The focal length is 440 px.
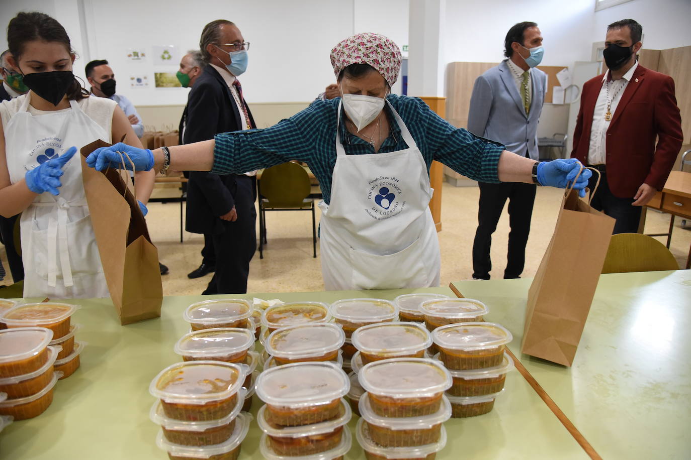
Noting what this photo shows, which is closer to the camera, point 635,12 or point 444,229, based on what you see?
point 444,229

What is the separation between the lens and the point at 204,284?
376cm

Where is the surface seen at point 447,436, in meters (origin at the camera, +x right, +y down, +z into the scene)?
(0.20, 0.41, 0.88)

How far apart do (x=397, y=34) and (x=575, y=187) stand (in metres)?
7.28

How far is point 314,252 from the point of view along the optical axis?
4469mm

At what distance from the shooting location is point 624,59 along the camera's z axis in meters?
2.84

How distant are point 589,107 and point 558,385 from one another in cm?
264

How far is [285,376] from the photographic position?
2.83 feet

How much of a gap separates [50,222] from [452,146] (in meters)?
1.41

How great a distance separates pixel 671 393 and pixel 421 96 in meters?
3.95

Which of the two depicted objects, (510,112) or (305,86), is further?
(305,86)

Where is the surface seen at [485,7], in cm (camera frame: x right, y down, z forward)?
(243, -386, 768)

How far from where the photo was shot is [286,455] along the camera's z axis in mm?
767

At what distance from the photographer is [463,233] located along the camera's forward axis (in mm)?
5062

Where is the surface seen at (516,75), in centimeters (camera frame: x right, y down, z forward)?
(123, -112, 319)

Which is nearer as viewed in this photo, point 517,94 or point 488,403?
point 488,403

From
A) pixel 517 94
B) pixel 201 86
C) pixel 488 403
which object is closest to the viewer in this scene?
pixel 488 403

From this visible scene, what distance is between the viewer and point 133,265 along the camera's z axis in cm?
125

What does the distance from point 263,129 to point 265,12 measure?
21.9 feet

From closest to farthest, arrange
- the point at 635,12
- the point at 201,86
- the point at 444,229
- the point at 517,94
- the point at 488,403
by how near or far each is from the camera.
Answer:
the point at 488,403, the point at 201,86, the point at 517,94, the point at 444,229, the point at 635,12

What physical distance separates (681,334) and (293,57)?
23.8 ft

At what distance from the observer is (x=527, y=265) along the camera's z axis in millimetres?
3957

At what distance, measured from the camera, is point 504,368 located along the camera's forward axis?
37.6 inches
